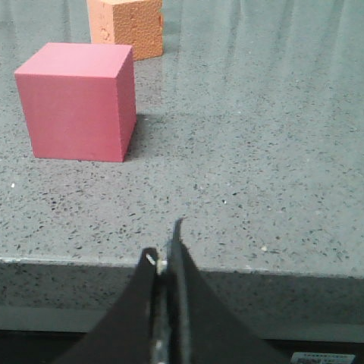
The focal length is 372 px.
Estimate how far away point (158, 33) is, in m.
0.414
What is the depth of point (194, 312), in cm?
7.7
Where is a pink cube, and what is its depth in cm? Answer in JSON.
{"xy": [79, 101], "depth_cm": 22.8}
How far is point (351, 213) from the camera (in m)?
0.207
